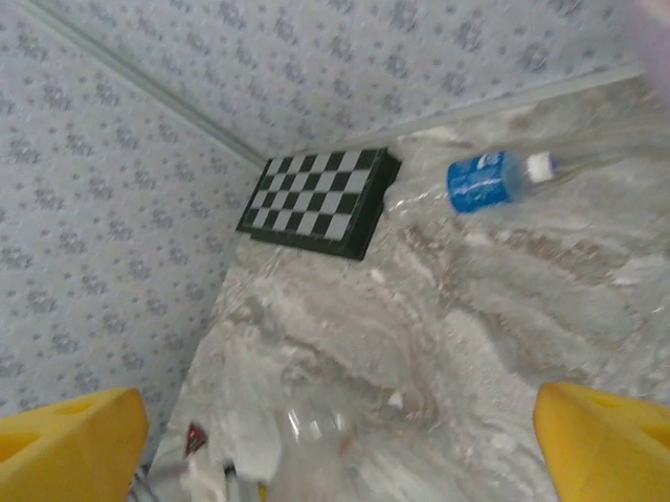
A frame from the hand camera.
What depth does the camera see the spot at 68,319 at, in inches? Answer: 29.5 in.
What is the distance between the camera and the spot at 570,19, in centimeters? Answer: 45.7 cm.
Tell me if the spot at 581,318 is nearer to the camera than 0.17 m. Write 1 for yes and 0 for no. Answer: 0
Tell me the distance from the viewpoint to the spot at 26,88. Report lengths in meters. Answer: 0.705 m.
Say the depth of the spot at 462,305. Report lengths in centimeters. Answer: 48.2 cm.
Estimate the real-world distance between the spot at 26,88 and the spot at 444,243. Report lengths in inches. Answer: 29.6 in.
